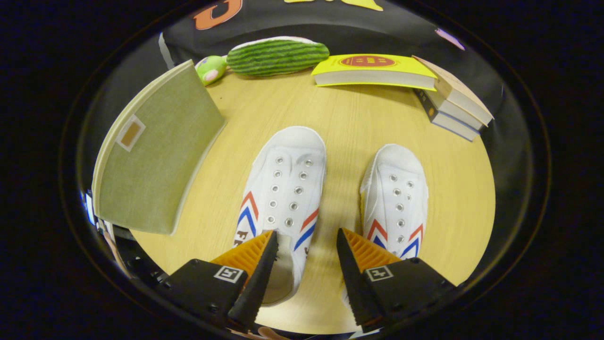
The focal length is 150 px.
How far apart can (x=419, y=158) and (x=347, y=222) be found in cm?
17.9

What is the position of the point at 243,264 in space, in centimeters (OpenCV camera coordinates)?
(-4.3, 7.2, 7.8)

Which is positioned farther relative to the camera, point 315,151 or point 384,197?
point 315,151

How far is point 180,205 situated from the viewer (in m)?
0.19

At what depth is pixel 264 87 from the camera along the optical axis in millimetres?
322

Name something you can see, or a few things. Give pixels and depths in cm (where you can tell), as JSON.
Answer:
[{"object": "striped green plush toy", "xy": [276, 55]}, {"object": "yellow book", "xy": [375, 71], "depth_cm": 21.8}, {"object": "green fabric storage box", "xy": [155, 156]}, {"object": "worktop", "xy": [349, 123], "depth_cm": 24.9}]

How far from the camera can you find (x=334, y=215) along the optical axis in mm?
177

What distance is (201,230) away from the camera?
0.563ft

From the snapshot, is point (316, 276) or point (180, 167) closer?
point (316, 276)

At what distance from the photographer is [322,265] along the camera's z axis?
5.84 inches

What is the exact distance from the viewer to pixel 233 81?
36.1 centimetres

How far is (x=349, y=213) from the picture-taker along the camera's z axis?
178 mm

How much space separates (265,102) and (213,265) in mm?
327

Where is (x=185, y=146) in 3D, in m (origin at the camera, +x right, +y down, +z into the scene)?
(-0.195, -0.047, 0.184)

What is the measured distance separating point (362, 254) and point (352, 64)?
0.39m

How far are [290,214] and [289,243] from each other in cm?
3.5

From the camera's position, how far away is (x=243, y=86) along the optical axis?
335mm

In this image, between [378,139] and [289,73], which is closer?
[378,139]
